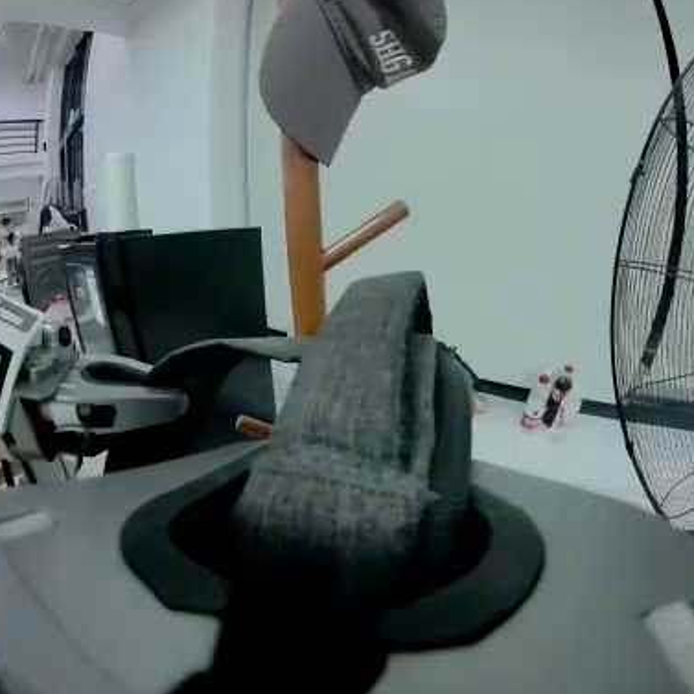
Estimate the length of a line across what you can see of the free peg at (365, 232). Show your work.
Real size ≈ 9.0 cm
Opposite edges: (322, 262), (406, 205)
Size in pixels = √((406 − 322)² + (262 − 205)²) = 102 px
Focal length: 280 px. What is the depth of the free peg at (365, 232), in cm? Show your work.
Distance = focal length × real size ÷ size in pixels = 280 × 9.0 ÷ 102 = 24.7 cm
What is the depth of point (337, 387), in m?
0.08
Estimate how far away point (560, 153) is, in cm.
63.9
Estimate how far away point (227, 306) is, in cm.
63.1
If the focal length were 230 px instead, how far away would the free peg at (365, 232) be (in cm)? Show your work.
Distance = focal length × real size ÷ size in pixels = 230 × 9.0 ÷ 102 = 20.3 cm
